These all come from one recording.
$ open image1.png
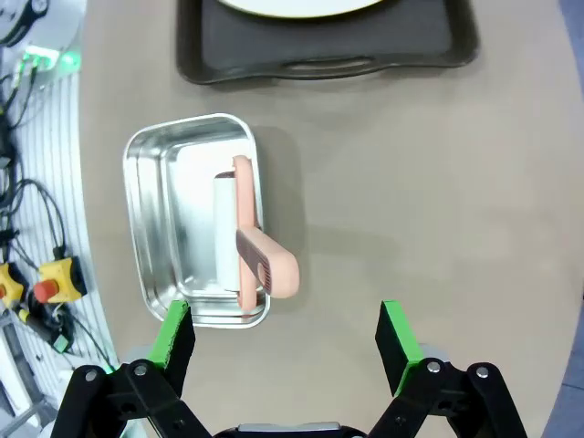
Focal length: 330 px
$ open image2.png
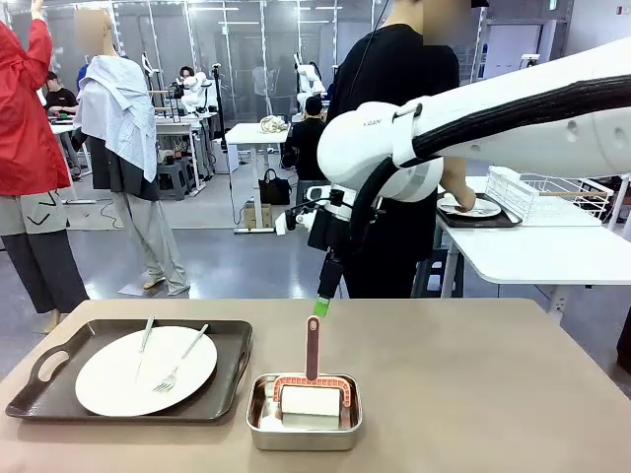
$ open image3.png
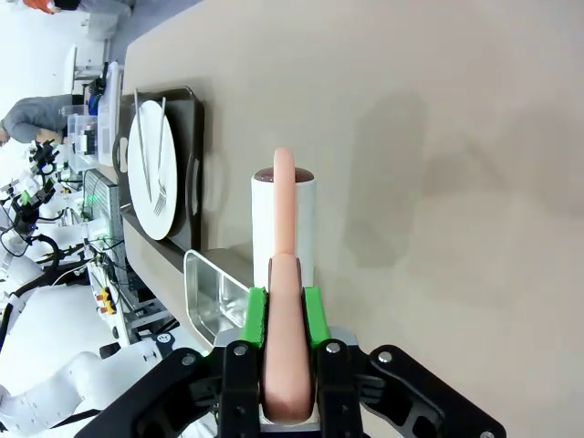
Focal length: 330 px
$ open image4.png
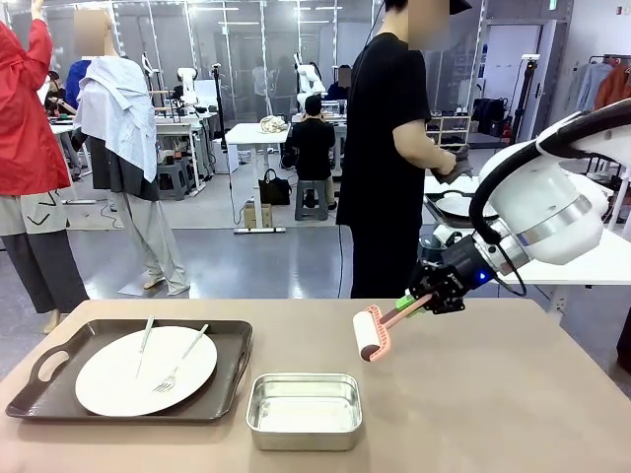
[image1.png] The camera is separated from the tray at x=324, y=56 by 11.2 in.
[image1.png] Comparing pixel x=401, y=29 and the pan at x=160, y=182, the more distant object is the pan at x=160, y=182.
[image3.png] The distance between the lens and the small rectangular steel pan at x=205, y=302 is 18.2 in.
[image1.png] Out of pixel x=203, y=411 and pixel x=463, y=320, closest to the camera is pixel x=463, y=320.
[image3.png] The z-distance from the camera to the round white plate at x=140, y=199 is 25.0 in.
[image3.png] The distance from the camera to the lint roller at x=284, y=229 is 6.8 in.
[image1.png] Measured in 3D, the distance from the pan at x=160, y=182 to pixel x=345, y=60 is 8.7 in.
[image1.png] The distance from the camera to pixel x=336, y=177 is 11.9 in.
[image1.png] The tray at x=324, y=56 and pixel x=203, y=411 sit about 17.2 in from each other.
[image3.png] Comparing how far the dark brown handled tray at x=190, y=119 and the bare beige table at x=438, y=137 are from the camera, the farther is the dark brown handled tray.
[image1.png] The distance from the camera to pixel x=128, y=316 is 14.5 in.
